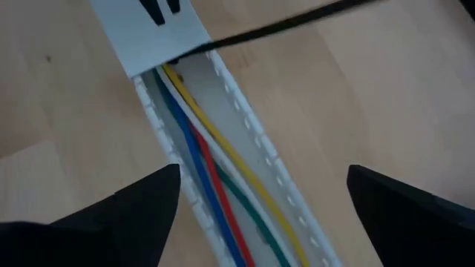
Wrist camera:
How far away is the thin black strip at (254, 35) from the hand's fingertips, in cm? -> I estimate 12.9 cm.
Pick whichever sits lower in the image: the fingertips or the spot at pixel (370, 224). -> In the image, the spot at pixel (370, 224) appears lower than the fingertips.
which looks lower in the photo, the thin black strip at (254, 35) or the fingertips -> The fingertips are lower in the photo.
